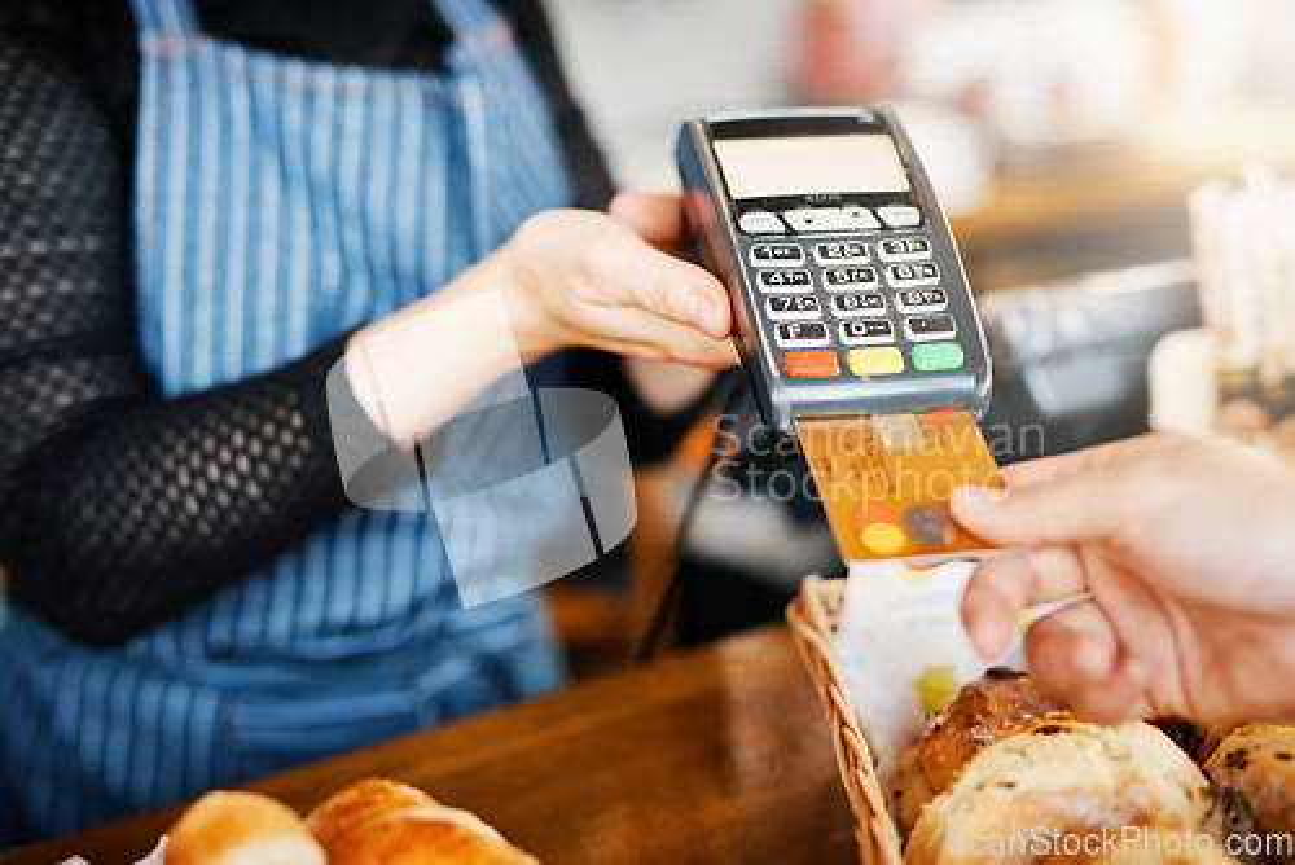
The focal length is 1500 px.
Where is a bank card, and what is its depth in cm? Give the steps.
Pixel: (897, 483)
Edges: (801, 449), (1001, 485)
Apparent span = √((1001 − 801)² + (485 − 449)²) = 203 px
Real span ≈ 5.8 cm
Distance = focal length × real span / apparent span = 1500 × 5.8 / 203 = 42.9 cm
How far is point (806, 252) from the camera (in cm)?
48.0
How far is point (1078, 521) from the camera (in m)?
0.444
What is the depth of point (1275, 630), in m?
0.440
